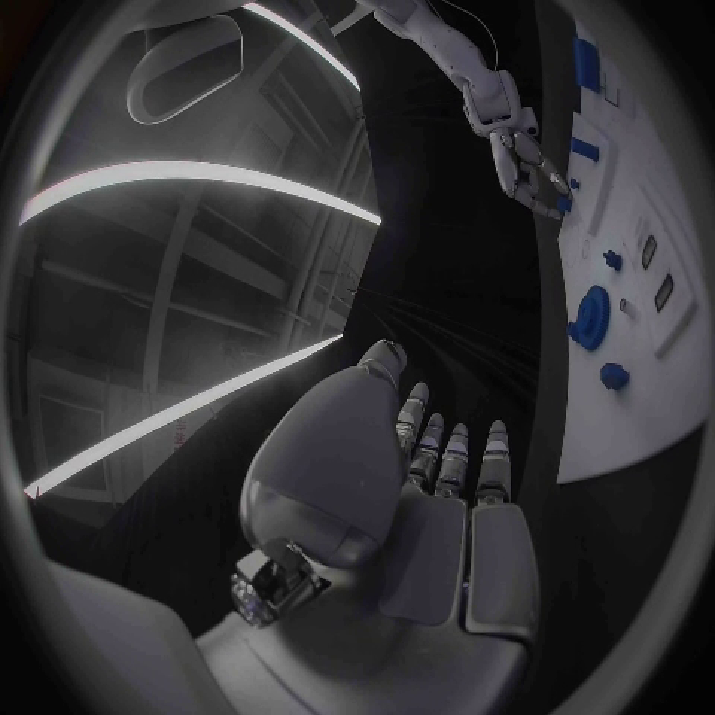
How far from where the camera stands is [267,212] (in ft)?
6.72

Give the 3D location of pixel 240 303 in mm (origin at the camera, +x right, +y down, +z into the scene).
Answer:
(-1431, -543, 2128)

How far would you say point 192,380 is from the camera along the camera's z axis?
6.203ft

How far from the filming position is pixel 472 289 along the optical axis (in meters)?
1.09

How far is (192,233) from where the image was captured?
1.41 m

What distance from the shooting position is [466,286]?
3.687 feet

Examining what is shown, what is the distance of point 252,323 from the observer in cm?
230.4

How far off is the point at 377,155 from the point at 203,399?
2.08 m

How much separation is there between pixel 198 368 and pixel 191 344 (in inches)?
9.91

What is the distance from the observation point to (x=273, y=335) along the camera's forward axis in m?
2.55

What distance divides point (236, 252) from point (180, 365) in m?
1.20

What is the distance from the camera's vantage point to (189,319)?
1728 millimetres

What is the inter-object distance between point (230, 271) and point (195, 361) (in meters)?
0.93

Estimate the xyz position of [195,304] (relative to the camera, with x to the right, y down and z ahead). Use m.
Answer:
(-1.777, -0.478, 1.723)

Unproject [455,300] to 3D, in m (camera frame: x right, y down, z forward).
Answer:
(0.607, -0.309, 1.201)

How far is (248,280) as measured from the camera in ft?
6.56
